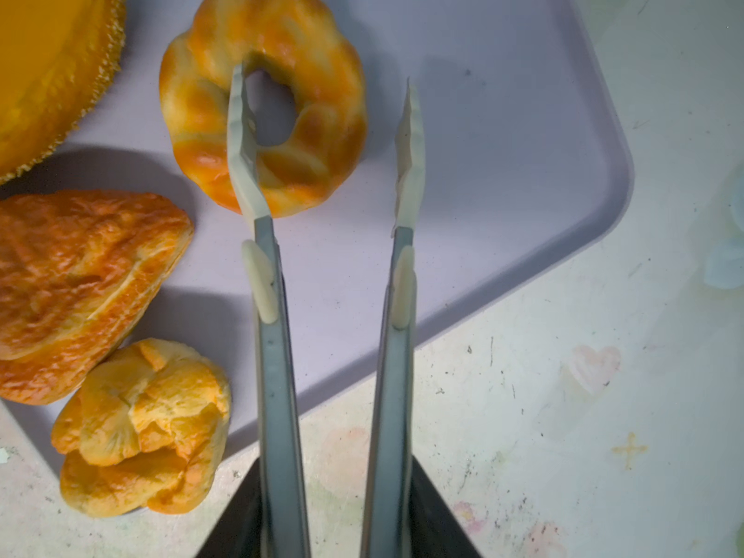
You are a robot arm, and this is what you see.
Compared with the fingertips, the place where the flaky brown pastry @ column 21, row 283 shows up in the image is higher.
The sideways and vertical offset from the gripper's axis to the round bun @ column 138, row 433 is 9.4 cm left and 4.2 cm down.
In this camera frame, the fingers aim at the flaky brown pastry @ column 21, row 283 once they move up.
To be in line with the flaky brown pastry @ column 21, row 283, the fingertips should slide 12.8 cm left.
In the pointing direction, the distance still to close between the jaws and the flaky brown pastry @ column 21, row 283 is 5.9 cm.
